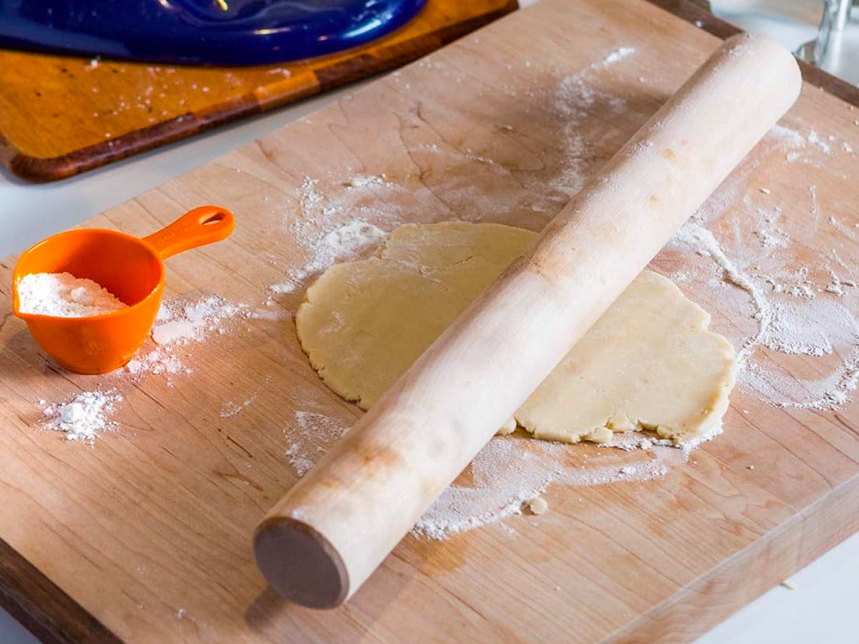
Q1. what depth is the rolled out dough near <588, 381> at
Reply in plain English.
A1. Estimated at 90.9 centimetres.

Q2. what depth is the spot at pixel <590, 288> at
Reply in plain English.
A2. Estimated at 88.5 centimetres.

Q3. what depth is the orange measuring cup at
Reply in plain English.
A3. Estimated at 92.9 centimetres.

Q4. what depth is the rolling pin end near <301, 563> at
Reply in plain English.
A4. Estimated at 77.2 centimetres.

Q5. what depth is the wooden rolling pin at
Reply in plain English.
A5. Estimated at 85.1 centimetres.

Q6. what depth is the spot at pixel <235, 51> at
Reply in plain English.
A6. Estimated at 119.8 centimetres.

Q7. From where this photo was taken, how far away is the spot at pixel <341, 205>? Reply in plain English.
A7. Maybe 102.9 centimetres.

